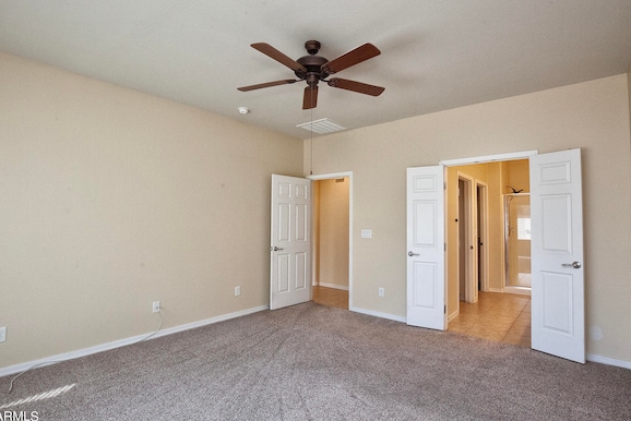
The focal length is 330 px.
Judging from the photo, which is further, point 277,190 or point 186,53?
point 277,190

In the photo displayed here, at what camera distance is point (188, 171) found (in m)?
4.14

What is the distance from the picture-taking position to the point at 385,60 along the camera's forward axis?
2956 mm

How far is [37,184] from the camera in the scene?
299 centimetres

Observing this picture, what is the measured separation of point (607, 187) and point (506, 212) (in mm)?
3702

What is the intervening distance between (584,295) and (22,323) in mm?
5189

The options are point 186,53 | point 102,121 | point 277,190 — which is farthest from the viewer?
point 277,190

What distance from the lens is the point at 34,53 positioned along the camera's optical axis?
2.83 metres

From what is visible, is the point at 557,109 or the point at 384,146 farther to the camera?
the point at 384,146

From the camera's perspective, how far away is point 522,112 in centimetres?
375

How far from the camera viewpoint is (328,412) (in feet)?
7.65

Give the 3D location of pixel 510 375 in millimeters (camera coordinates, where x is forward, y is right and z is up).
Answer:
(2959, 1688, -1434)

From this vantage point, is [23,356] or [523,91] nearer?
[23,356]

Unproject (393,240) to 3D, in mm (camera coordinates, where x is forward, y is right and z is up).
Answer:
(4720, 1091, -419)

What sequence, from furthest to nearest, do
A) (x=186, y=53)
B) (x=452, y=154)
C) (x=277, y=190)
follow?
1. (x=277, y=190)
2. (x=452, y=154)
3. (x=186, y=53)

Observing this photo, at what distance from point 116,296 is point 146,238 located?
0.67 metres

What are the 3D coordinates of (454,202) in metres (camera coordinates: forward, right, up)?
(4.79, 1.98, 0.12)

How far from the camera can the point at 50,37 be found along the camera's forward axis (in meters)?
2.59

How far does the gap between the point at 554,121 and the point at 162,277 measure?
465 centimetres

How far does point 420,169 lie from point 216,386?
3378 millimetres

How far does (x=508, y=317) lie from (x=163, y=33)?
5.36 meters

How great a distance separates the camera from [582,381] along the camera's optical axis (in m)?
2.89

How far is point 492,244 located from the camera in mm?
6610
